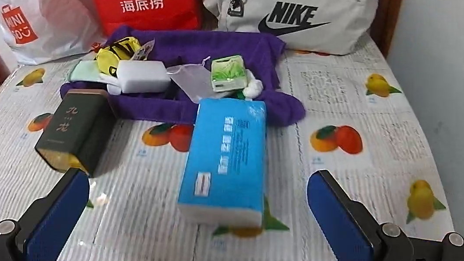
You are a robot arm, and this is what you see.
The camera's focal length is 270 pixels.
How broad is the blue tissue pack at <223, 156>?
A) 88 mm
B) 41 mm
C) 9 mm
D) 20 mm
A)
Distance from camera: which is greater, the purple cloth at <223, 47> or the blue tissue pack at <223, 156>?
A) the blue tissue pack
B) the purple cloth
B)
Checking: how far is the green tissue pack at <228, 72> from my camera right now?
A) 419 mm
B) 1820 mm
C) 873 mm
A)
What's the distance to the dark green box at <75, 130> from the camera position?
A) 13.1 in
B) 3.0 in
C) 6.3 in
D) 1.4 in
A)
